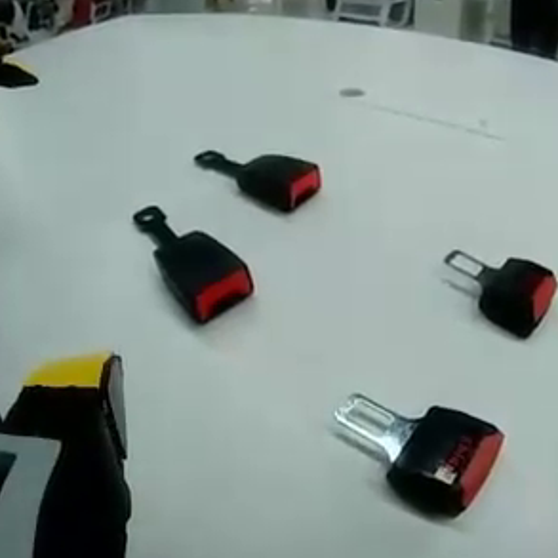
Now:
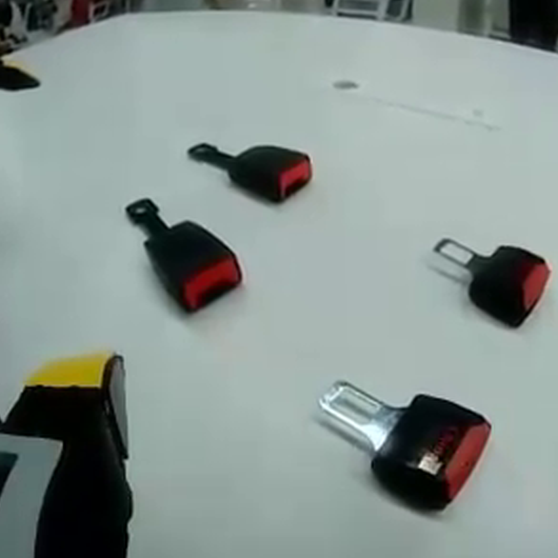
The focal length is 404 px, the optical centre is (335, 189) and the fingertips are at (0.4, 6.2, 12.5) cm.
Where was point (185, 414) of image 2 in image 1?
[197, 424]
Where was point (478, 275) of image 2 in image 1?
[488, 287]
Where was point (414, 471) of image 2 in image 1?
[430, 481]
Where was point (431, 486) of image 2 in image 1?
[446, 495]
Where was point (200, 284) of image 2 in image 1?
[212, 295]
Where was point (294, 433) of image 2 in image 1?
[306, 443]
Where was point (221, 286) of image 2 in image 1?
[233, 297]
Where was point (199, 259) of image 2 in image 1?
[210, 270]
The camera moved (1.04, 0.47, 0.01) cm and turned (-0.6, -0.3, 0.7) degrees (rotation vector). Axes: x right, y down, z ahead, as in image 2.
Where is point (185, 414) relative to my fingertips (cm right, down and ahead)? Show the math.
Match in image 1: (197, 424)
Lens distortion: too large to triangulate
Depth ≈ 20.0 cm
Right of the camera ≈ -8.8 cm
Down from the camera ≈ 13.3 cm
From the fingertips = (right, down, depth) - fingertips = (-8.8, 13.3, 20.0) - (0.4, 6.2, 12.5) = (-9.2, 7.1, 7.5) cm
Between the fingers? no
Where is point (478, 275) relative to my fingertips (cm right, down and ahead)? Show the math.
Match in image 1: (488, 287)
Lens distortion: too large to triangulate
Depth ≈ 27.1 cm
Right of the camera ≈ 10.2 cm
Down from the camera ≈ 6.1 cm
From the fingertips = (right, down, depth) - fingertips = (10.2, 6.1, 27.1) - (0.4, 6.2, 12.5) = (9.8, -0.1, 14.6) cm
Between the fingers? no
